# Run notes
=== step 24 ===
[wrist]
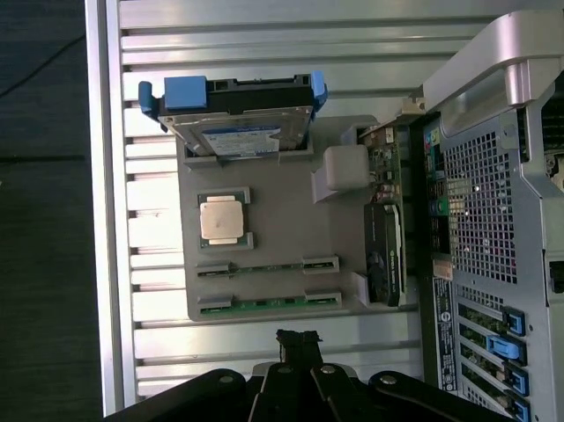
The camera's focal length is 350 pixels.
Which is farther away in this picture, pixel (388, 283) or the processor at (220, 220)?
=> Between pixel (388, 283) and the processor at (220, 220), the greater distance from the camera belongs to the processor at (220, 220).
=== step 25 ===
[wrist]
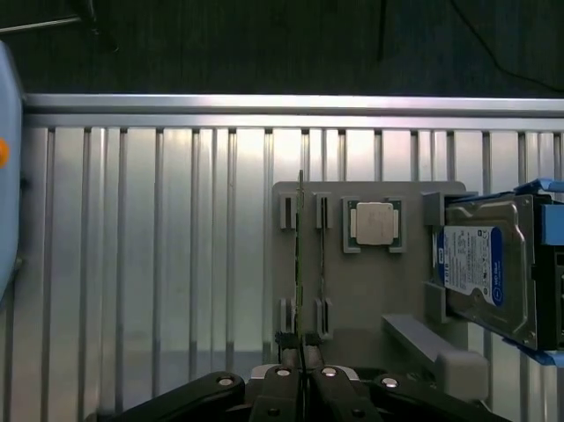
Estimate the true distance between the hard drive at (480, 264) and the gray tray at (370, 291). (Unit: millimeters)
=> The segment joining the hard drive at (480, 264) and the gray tray at (370, 291) has a length of 118 millimeters.
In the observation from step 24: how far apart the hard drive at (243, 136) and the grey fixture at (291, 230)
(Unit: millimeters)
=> Taking depth into account, the hard drive at (243, 136) and the grey fixture at (291, 230) are 126 millimeters apart.
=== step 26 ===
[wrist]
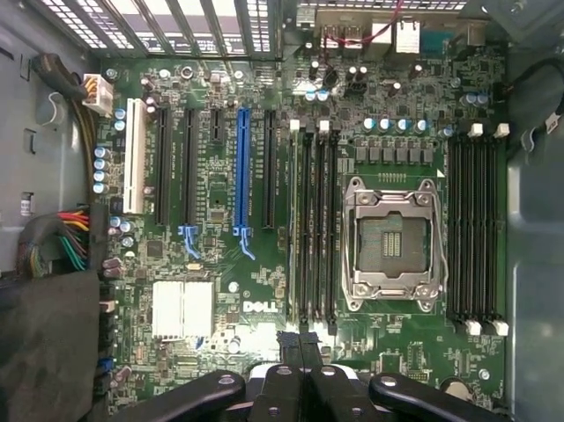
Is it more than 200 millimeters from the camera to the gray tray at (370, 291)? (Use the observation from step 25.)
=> Yep.
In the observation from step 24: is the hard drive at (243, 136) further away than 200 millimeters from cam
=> Yep.
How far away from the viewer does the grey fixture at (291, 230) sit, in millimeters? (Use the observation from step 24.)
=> Measured from the camera, the grey fixture at (291, 230) is 368 millimeters away.
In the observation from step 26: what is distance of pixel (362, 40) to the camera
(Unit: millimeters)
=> The depth of pixel (362, 40) is 261 millimeters.
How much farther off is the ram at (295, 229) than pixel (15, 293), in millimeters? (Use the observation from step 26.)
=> The additional distance from the camera to the ram at (295, 229), beyond pixel (15, 293), is 101 millimeters.
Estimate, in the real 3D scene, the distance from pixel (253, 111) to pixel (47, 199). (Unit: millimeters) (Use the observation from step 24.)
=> distance from pixel (253, 111) to pixel (47, 199) is roughly 1289 millimeters
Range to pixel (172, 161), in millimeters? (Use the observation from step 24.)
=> Measured from the camera, pixel (172, 161) is 376 millimeters away.
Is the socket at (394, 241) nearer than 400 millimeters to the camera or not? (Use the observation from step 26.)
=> Yep.
